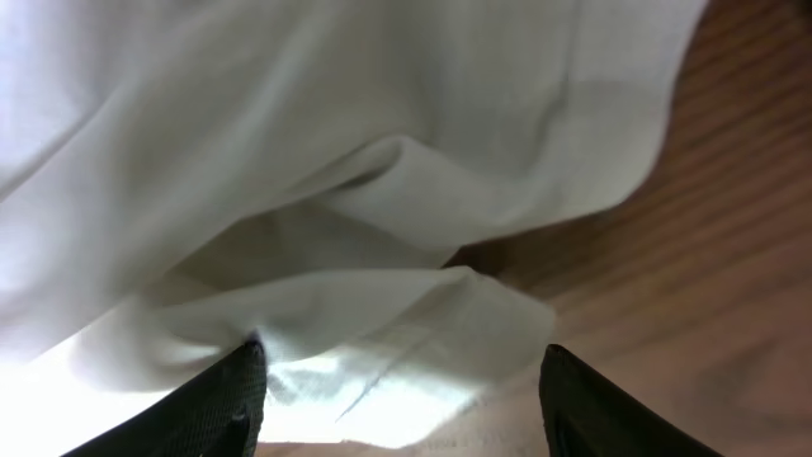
The white cloth @ (267,150) right of the gripper? Yes or no? Answer: No
